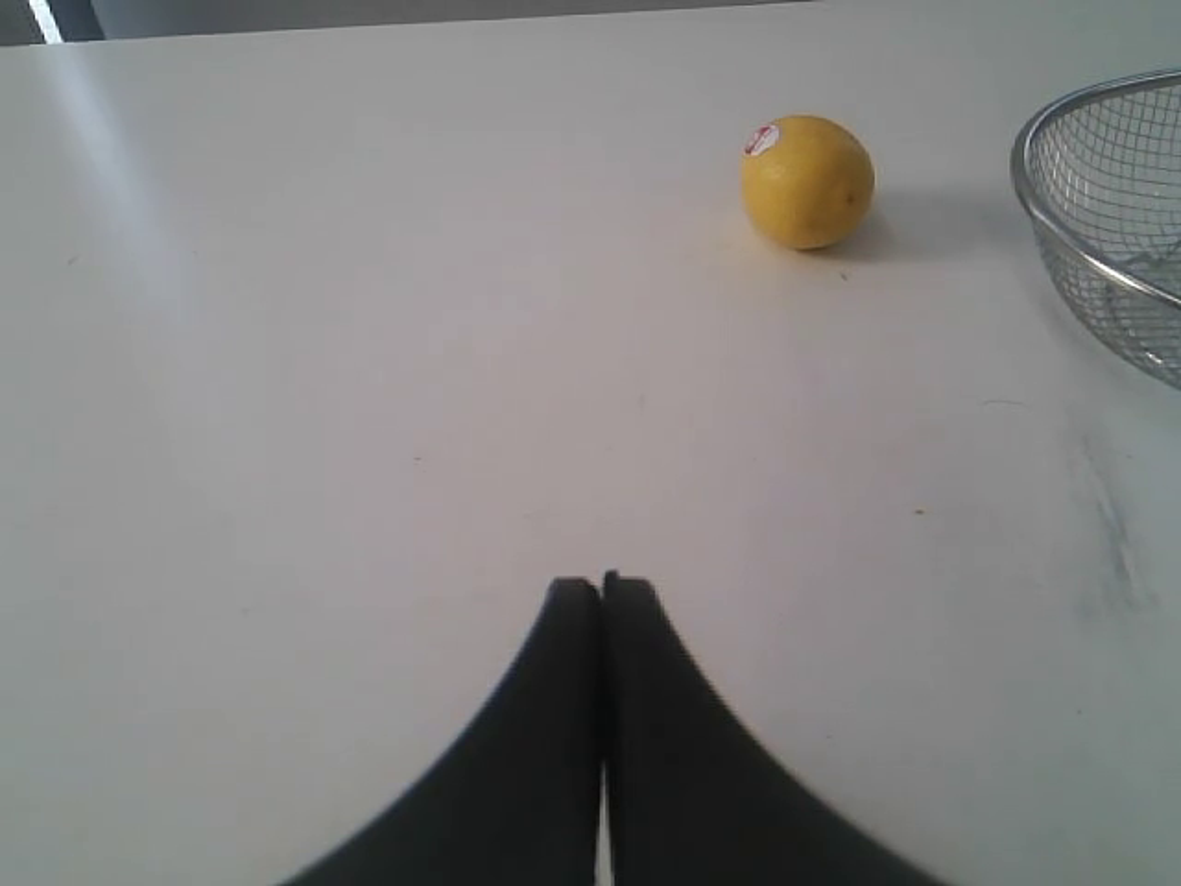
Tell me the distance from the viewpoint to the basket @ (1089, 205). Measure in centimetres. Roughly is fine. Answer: 40 centimetres
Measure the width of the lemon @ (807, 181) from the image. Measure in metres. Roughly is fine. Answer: 0.06 metres
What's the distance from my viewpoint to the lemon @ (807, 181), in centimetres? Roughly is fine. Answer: 38 centimetres
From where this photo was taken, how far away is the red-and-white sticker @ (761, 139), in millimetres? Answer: 399 millimetres
